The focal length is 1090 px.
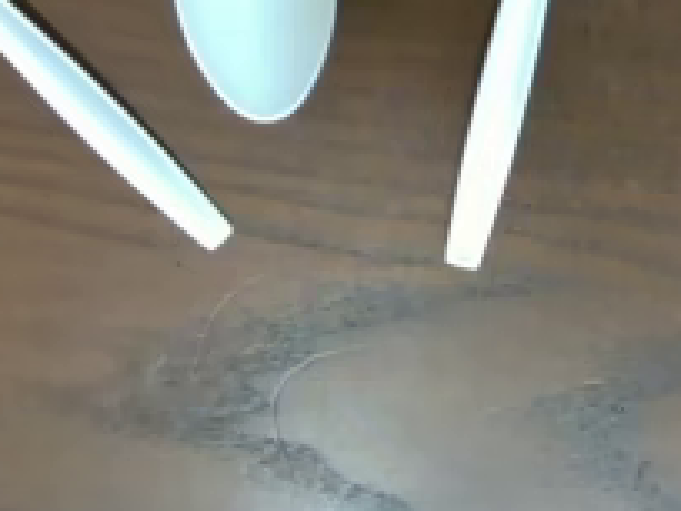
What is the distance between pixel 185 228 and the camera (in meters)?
0.262

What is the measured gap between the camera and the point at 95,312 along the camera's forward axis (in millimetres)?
267

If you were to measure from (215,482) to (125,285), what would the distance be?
5.2 centimetres

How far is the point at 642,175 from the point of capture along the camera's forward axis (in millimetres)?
248

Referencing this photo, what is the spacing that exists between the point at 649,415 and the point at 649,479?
0.051 feet

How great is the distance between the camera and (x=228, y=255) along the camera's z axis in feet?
0.858

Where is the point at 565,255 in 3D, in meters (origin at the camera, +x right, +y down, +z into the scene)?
(0.053, 0.000, 0.253)

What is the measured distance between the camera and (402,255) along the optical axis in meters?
0.257

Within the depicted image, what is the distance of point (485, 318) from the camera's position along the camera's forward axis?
0.844 ft

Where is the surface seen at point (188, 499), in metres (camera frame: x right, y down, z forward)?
(-0.036, 0.058, 0.272)

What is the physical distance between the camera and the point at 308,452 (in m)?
0.267

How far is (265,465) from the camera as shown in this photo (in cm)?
26.9

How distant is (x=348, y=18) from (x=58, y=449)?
0.125 metres

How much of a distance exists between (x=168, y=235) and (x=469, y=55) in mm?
83

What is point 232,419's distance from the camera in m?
0.268

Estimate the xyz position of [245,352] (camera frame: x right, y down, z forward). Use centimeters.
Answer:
(-2.2, 2.3, 26.5)
